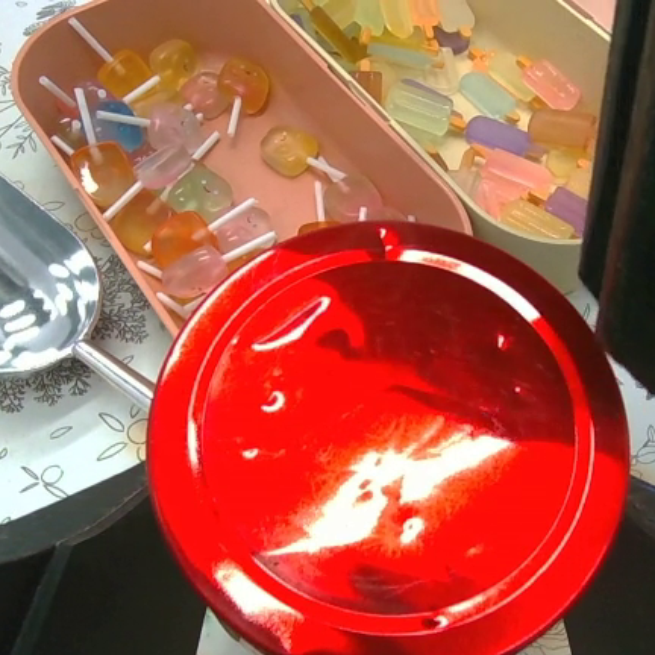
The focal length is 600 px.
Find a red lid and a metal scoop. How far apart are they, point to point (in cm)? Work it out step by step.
Red lid: at (388, 458), depth: about 8.2 cm
Metal scoop: at (8, 281), depth: about 20.4 cm
Difference in the image plane: about 13.8 cm
Depth difference = 20.4 - 8.2 = 12.2 cm
Straight-line distance = sqrt(difference in the image plane^2 + depth difference^2) = sqrt(13.8^2 + 12.2^2) = 18.4 cm
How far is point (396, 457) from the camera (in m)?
0.08
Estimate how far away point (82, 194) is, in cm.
19.2
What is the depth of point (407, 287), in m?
0.09
